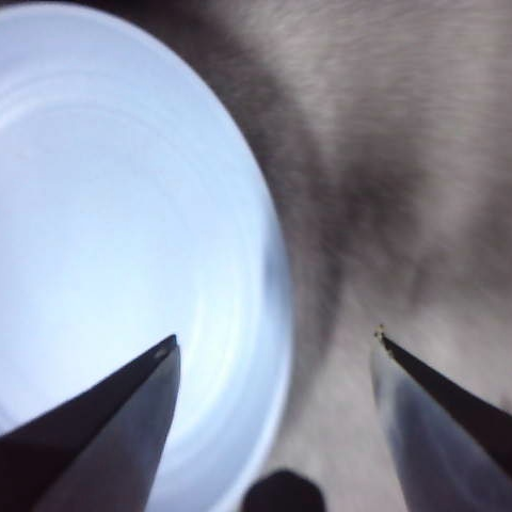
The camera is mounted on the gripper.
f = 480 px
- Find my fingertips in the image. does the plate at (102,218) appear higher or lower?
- The plate at (102,218) is higher in the image.
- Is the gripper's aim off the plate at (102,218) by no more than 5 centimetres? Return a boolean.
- false
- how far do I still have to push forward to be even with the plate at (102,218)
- Around 8.2 centimetres to go.
